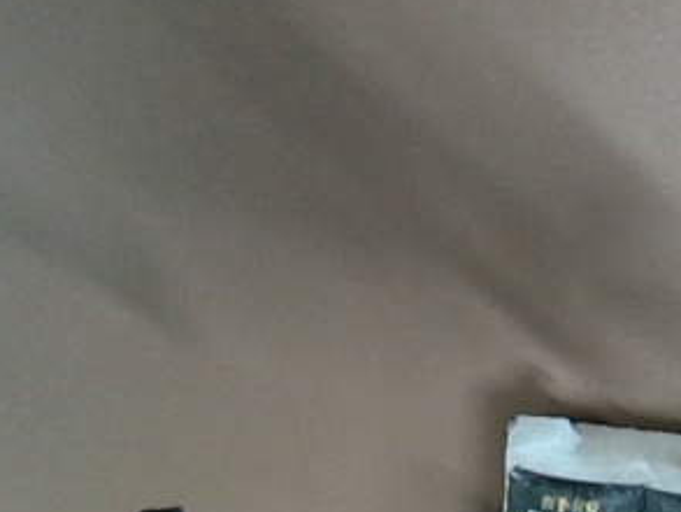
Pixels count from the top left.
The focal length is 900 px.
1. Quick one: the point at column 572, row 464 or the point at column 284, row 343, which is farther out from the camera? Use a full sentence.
Of the point at column 284, row 343 and the point at column 572, row 464, the more remote from the camera is the point at column 284, row 343.
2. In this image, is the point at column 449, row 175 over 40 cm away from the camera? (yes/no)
No.
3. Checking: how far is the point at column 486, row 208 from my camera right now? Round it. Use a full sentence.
From the viewpoint of this photo, the point at column 486, row 208 is 19 cm away.
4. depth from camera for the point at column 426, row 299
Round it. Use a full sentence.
The range from the camera to the point at column 426, row 299 is 20 cm.
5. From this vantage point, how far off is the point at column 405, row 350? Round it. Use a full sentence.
The point at column 405, row 350 is at a depth of 21 cm.
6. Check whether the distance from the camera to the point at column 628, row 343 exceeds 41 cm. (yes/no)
No.
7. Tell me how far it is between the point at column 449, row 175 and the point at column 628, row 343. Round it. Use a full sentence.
From the point at column 449, row 175 to the point at column 628, row 343 it is 5 cm.
